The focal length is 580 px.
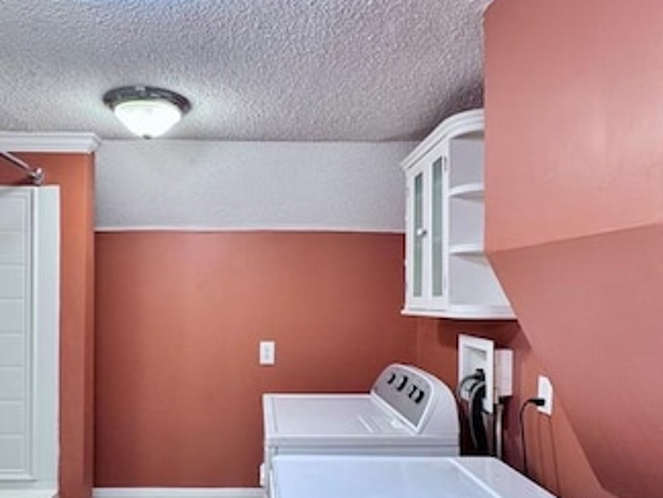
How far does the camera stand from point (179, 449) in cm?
289

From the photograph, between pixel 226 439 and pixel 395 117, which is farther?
pixel 226 439

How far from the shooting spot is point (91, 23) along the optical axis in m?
1.48

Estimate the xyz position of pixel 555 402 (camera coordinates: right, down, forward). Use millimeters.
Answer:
(626, 444, 1720)

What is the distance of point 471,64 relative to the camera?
1.85 metres

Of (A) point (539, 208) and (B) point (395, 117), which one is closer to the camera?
(A) point (539, 208)

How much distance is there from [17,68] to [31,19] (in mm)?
384

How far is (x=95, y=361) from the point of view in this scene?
281cm

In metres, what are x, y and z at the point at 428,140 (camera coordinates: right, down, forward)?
(0.35, -0.40, 2.29)

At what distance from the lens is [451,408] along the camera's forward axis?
83.0 inches

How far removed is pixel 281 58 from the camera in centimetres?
175

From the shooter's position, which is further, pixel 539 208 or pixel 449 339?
pixel 449 339

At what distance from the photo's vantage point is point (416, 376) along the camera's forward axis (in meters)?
2.40

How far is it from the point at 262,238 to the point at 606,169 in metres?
2.18

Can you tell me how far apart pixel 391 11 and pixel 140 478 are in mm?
2502

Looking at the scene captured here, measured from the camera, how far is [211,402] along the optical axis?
2.92 m

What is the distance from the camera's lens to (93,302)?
8.94 feet

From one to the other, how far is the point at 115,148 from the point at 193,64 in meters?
1.08

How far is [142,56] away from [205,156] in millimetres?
1037

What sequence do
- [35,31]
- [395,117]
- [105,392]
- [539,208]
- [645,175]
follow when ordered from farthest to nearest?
1. [105,392]
2. [395,117]
3. [35,31]
4. [539,208]
5. [645,175]

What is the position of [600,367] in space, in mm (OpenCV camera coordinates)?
(506, 233, 1173)

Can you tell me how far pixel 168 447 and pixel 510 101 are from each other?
2.39 metres

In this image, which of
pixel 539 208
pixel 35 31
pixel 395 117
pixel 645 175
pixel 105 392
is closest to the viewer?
pixel 645 175
